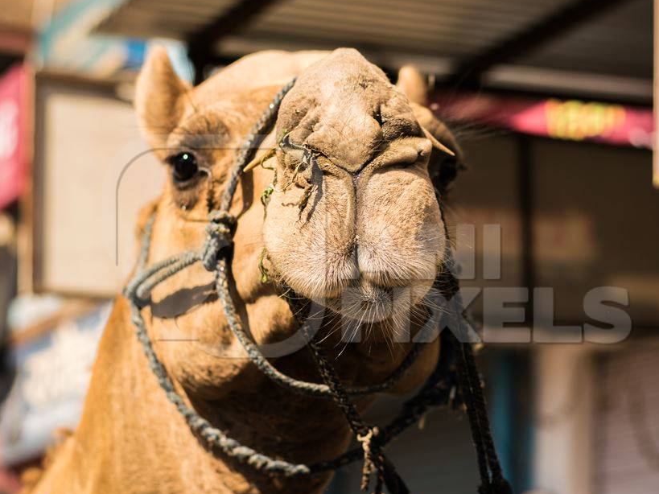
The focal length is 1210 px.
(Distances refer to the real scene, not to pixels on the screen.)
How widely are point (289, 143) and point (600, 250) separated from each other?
540cm

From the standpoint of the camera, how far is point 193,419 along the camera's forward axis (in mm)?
2673

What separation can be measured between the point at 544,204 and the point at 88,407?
470cm

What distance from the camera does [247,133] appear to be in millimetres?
2699

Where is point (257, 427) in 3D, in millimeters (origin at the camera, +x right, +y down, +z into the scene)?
(-156, 389, 2621)

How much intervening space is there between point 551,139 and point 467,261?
178 inches

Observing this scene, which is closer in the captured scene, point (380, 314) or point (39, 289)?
point (380, 314)

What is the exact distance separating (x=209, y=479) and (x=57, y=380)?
9.18 m

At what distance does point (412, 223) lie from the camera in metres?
2.14

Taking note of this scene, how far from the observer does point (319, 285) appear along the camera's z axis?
7.14ft

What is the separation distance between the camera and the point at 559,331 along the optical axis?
13.2ft

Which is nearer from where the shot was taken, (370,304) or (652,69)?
(370,304)

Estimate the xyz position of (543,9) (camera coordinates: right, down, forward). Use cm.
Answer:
(117, -130, 662)

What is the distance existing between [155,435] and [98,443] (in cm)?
25

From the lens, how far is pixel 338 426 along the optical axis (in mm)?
2655

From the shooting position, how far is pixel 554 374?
9505mm

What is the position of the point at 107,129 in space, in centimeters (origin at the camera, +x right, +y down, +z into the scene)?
(-138, -73, 757)

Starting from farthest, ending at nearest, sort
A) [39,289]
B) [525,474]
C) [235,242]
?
[525,474] → [39,289] → [235,242]

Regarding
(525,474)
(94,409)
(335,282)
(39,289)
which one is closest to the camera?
(335,282)

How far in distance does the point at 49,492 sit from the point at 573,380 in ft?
21.8

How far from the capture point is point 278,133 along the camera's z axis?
2.34m

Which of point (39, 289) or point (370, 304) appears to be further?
point (39, 289)

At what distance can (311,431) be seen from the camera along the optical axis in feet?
8.60
